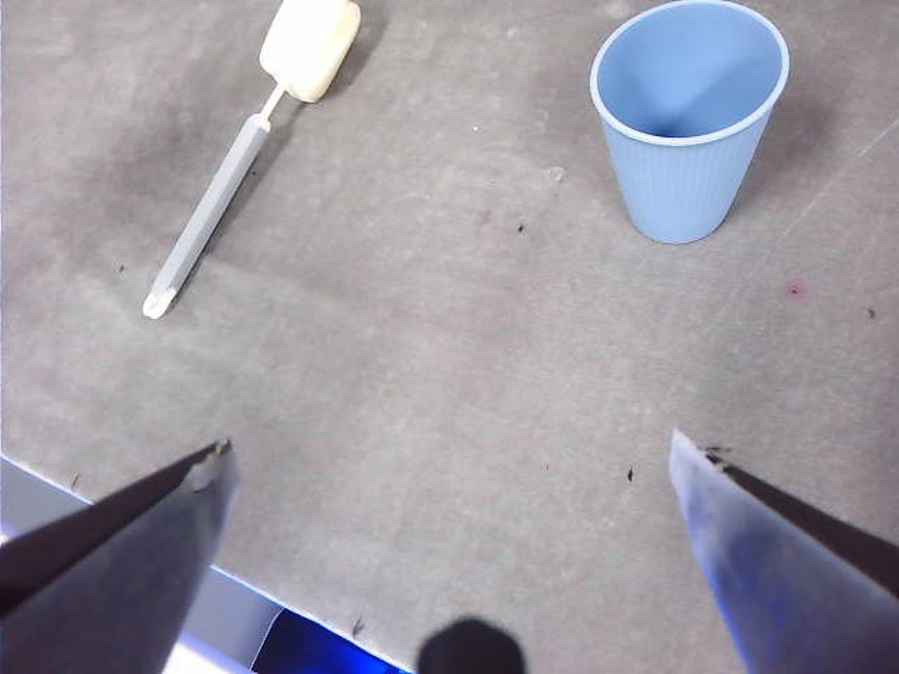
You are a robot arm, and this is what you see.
Compared with the jaws, is the cup on the left or the right? right
